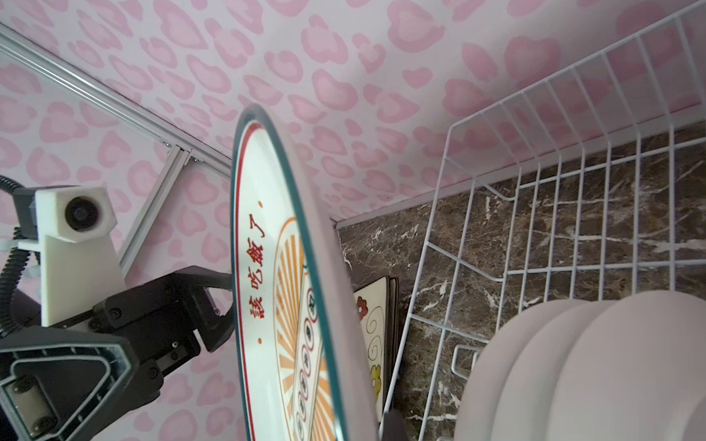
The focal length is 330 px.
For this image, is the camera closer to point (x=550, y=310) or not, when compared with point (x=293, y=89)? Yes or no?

Yes.

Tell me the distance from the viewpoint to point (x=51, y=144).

66.3 cm.

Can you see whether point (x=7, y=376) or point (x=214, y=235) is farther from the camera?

Point (x=214, y=235) is the more distant one.

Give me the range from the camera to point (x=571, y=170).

Point (x=571, y=170) sits about 40.5 cm away.

